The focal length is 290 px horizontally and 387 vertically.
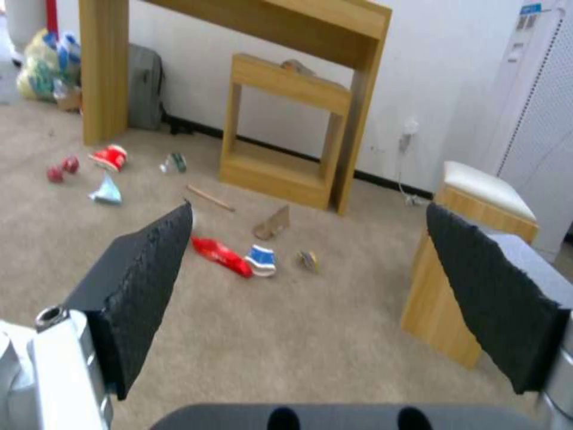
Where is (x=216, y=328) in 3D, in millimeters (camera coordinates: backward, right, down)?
(-763, -186, 232)

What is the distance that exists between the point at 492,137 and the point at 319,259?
3.768 feet

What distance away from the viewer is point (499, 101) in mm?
1516

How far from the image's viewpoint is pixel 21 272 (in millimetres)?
742

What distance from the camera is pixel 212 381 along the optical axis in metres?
0.65

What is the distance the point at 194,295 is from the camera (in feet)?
2.74

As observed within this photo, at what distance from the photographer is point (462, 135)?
2020mm

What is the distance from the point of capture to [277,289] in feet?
3.12

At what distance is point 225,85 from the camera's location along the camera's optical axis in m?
1.94

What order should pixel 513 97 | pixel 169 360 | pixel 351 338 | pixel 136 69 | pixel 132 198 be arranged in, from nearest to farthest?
1. pixel 169 360
2. pixel 351 338
3. pixel 132 198
4. pixel 513 97
5. pixel 136 69

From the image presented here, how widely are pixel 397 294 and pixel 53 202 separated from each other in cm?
128.8

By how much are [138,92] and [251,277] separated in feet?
4.37

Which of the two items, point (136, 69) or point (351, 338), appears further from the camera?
point (136, 69)

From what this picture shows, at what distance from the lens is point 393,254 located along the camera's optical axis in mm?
1342

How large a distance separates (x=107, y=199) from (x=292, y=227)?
745mm

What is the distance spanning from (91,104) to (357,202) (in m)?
1.48

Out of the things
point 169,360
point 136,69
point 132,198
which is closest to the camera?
point 169,360

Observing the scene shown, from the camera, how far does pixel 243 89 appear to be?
6.397 ft

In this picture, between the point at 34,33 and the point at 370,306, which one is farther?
the point at 34,33

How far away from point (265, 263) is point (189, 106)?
1338 mm

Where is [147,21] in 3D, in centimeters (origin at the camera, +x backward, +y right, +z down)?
(-182.5, -89.3, -92.9)

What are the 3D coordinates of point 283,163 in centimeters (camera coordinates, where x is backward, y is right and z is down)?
(-165.3, -1.5, -21.5)

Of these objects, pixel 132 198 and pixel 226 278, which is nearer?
pixel 226 278
